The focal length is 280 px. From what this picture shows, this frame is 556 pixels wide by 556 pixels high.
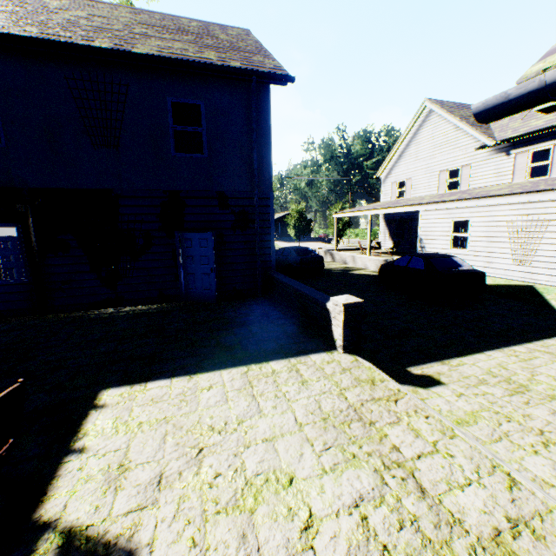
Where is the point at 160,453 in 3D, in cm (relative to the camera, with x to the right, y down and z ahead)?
(-123, 185, 292)

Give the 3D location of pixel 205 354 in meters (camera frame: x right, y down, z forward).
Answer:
(-1.35, 1.44, 5.19)

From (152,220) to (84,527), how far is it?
757cm

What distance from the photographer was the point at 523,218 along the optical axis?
11.0m

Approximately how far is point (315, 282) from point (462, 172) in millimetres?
13273

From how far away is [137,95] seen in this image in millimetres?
7777

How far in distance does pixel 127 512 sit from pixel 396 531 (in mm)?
2169

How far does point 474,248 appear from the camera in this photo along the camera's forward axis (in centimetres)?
1293

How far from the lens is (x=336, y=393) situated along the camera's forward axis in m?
3.91

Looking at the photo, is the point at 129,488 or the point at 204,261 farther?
the point at 204,261

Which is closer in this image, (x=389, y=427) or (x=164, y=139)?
(x=389, y=427)

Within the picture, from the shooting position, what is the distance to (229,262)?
9312 mm

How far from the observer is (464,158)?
59.9ft

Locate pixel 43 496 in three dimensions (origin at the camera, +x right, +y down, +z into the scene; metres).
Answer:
(-2.09, 1.94, 2.47)

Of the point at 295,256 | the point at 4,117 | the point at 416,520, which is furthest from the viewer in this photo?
the point at 295,256

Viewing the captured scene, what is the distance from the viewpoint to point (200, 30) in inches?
428

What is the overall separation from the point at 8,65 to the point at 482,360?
12.9 m

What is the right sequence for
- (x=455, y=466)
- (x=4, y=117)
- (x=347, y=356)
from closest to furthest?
(x=455, y=466) → (x=347, y=356) → (x=4, y=117)

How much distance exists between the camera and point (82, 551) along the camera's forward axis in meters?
2.04

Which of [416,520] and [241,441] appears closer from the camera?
[416,520]

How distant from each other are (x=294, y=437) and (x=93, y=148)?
8.79 metres

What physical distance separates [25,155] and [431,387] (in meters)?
10.8

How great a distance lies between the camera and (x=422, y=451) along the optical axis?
113 inches
